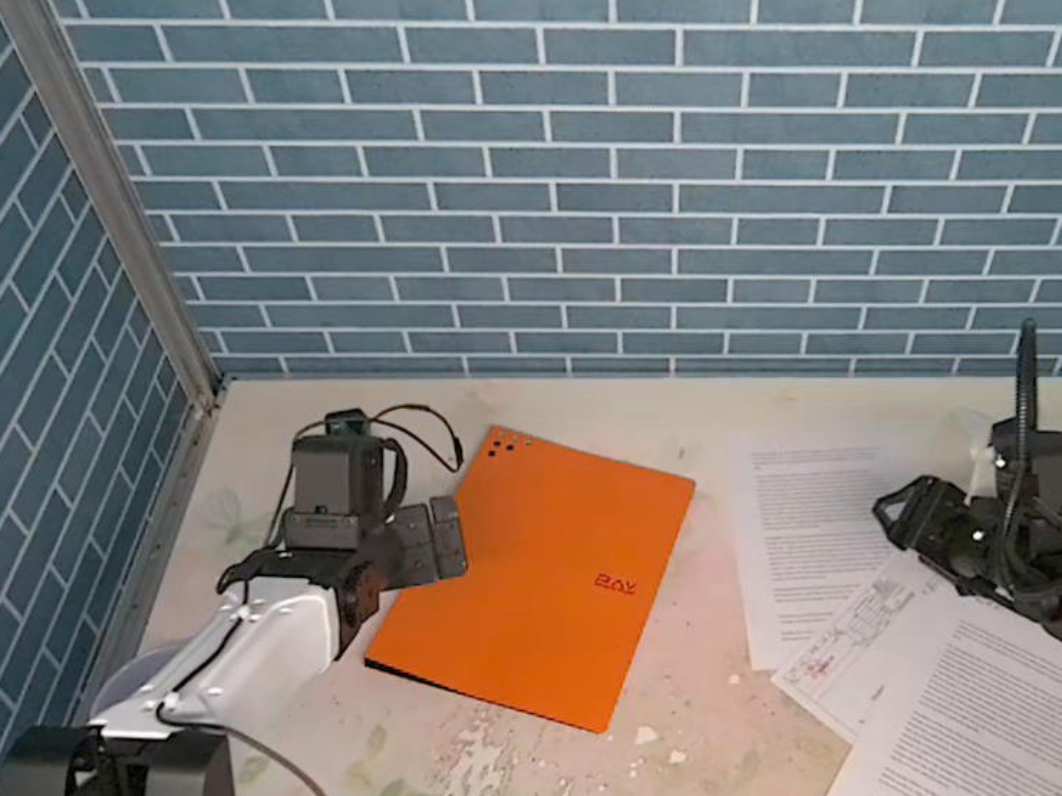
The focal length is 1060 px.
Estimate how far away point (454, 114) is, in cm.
101.5
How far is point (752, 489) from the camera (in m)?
1.148
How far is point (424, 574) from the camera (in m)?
0.855
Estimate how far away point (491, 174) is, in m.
1.071
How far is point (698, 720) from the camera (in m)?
0.962
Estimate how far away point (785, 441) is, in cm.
120.4
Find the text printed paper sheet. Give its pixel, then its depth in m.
(967, 782), 0.928 m
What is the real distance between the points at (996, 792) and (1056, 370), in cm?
57.9
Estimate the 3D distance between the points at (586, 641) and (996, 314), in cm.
60.6
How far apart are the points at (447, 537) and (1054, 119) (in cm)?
69.9
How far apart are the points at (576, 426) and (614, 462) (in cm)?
6.2
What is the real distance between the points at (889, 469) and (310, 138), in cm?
69.0
